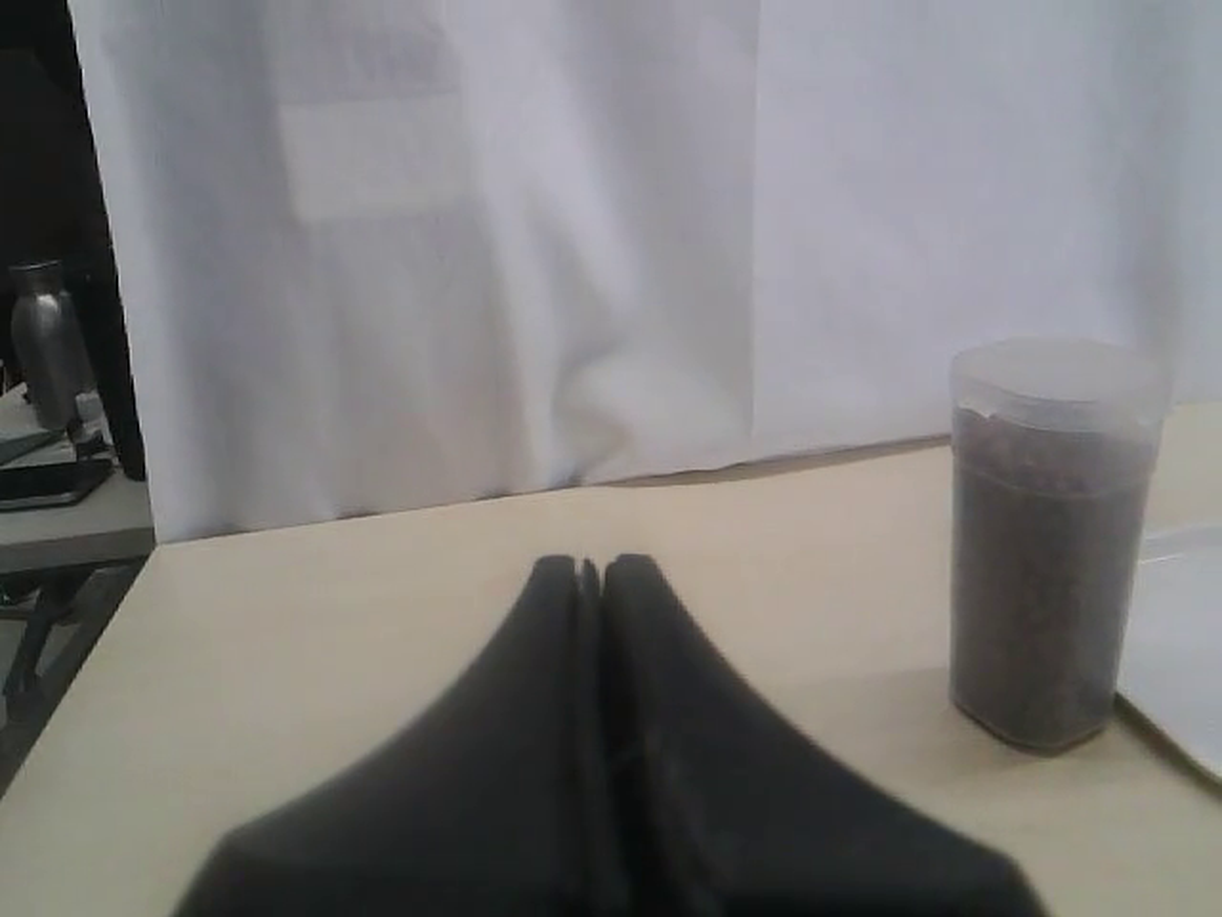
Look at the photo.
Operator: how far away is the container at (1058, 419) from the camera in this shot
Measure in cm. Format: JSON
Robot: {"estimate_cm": 38.4}
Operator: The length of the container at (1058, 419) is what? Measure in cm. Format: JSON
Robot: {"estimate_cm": 18.9}
